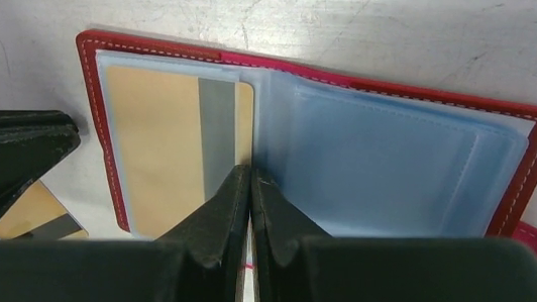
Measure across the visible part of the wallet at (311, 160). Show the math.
Real span ≈ 15.9 cm
Endpoints: (96, 129), (532, 192)
Apparent span = sqrt((532 - 96)^2 + (192 - 129)^2) = 441 px
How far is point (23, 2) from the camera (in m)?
0.15
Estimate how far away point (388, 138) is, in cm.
12.4
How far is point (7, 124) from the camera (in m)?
0.15
